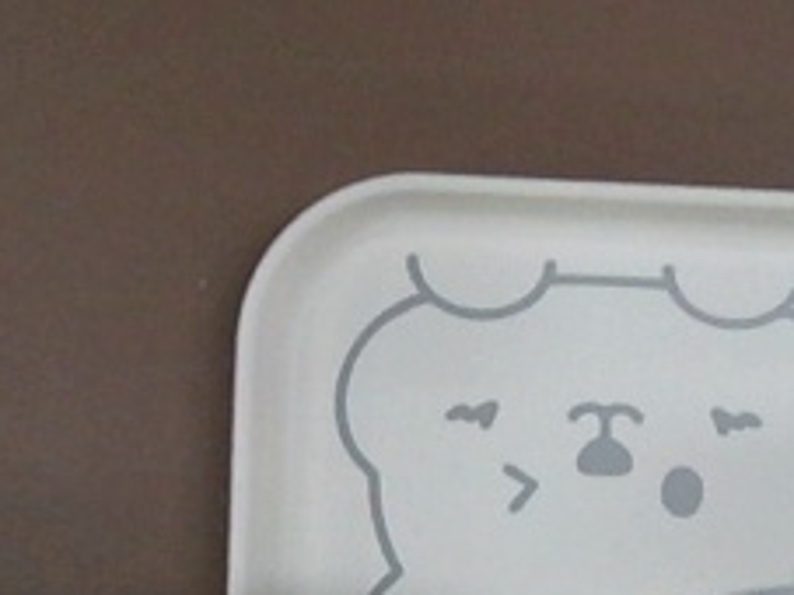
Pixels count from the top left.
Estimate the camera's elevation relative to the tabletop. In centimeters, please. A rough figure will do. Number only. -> 27
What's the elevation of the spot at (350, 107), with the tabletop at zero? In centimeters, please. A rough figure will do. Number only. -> 0
